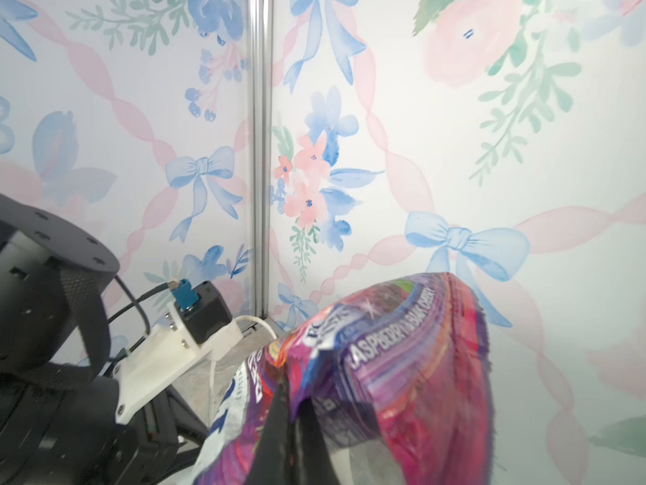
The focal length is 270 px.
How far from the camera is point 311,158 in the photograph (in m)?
0.513

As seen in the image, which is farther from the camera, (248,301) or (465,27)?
(248,301)

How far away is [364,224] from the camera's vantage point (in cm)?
47.4

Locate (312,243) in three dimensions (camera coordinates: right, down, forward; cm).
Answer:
(-2.6, 0.2, 56.9)

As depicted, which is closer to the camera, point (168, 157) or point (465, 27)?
point (465, 27)

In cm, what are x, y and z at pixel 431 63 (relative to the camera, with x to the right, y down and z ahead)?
(13.1, -20.8, 35.5)

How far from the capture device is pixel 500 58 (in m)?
0.313

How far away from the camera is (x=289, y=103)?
51.4cm

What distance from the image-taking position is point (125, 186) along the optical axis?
0.411 metres

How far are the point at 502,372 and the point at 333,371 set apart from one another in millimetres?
406

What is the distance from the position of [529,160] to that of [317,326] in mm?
339

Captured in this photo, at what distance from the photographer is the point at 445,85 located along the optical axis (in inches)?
13.80

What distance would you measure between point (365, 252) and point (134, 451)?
15.64 inches

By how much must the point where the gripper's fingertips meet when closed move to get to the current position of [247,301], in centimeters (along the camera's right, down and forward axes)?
(-19.9, 10.1, 63.4)

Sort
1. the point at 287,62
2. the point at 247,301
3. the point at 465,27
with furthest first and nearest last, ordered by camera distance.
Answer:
the point at 247,301 > the point at 287,62 > the point at 465,27

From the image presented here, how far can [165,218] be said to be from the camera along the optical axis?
0.481m

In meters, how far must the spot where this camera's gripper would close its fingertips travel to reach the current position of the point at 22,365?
0.136

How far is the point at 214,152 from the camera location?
51.4cm

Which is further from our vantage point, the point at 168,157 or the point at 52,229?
the point at 168,157

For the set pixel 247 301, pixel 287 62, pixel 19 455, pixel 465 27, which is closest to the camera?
pixel 19 455

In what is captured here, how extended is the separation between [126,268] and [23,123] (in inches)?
9.56

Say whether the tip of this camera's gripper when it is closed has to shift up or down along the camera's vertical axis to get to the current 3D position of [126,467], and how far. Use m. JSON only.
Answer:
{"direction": "down", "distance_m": 0.067}

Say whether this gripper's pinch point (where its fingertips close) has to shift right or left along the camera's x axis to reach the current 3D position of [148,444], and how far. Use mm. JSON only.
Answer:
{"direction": "left", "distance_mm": 91}

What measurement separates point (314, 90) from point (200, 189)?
27.6 centimetres

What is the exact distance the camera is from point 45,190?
334mm

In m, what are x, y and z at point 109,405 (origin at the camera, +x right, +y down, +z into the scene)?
(-0.138, 0.099, 0.160)

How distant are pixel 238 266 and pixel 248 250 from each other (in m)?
0.047
